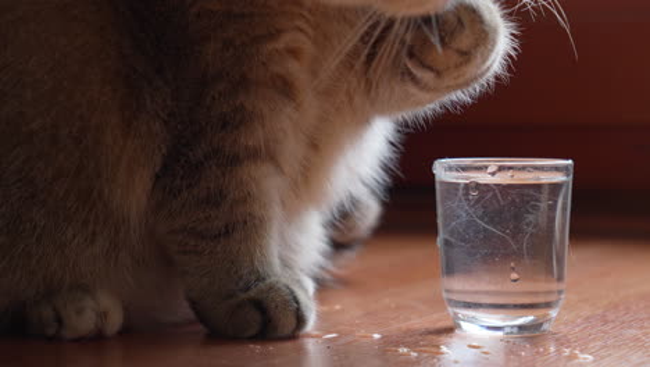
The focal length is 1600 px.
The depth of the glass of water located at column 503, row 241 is 591 mm.
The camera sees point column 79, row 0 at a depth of 620 mm.
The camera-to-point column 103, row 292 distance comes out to 623 mm.
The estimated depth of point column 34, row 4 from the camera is 617 mm.
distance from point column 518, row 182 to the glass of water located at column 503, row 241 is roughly 22 mm
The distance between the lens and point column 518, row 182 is 590 mm.
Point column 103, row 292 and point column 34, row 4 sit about 114 mm from each other.
